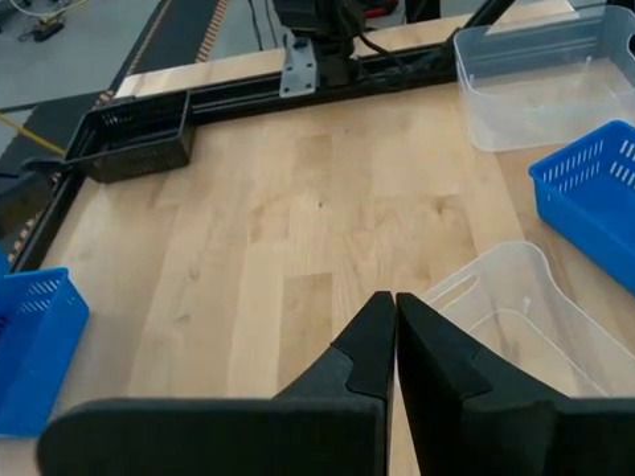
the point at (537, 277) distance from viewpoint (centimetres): 36.1
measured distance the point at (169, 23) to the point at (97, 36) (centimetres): 53.4
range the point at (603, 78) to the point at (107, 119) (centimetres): 66.1
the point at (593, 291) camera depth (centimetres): 34.1
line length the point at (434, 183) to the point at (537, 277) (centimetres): 15.1
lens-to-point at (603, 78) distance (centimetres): 50.2
